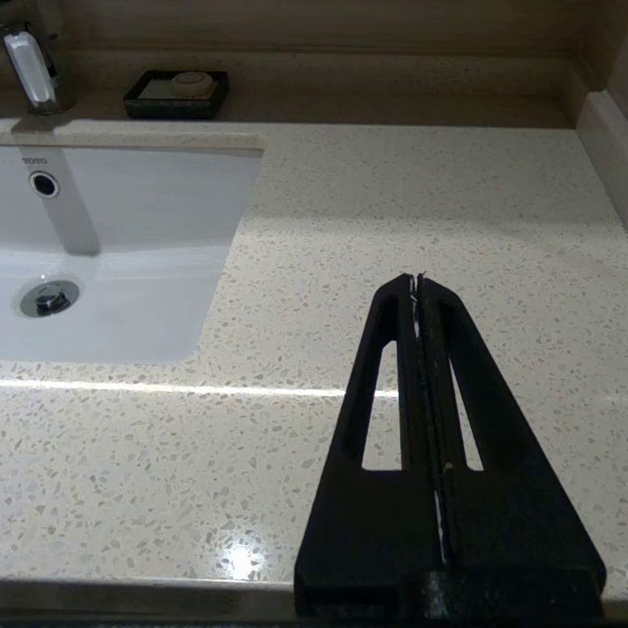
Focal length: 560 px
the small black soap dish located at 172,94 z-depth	560 mm.
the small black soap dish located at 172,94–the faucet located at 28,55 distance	130 mm.
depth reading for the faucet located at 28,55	521 mm.
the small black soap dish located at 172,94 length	99 mm.
